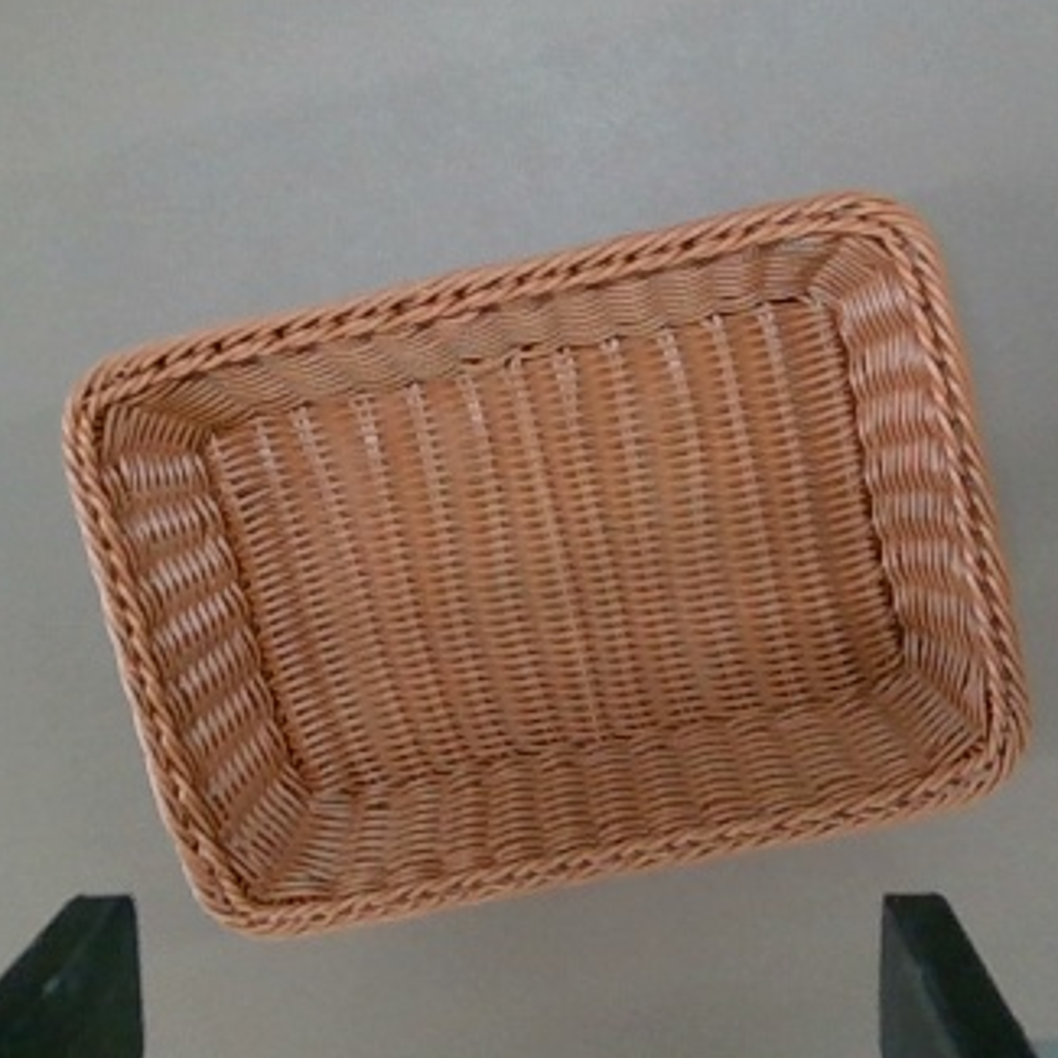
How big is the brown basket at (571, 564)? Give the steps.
Actual span ~ 34.0 cm
Opposite edges: (120, 665), (983, 481)
Span in pixels = sqrt((983 - 120)**2 + (665 - 481)**2) = 882 px
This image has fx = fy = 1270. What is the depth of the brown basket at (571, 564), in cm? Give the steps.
Distance from the camera = focal length * actual span / span in pixels = 1270 * 34.0 / 882 = 49.0 cm
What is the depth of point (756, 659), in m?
0.545
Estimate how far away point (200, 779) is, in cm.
50.7
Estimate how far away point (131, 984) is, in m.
0.149
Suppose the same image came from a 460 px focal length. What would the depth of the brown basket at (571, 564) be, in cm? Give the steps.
Distance from the camera = focal length * actual span / span in pixels = 460 * 34.0 / 882 = 17.7 cm
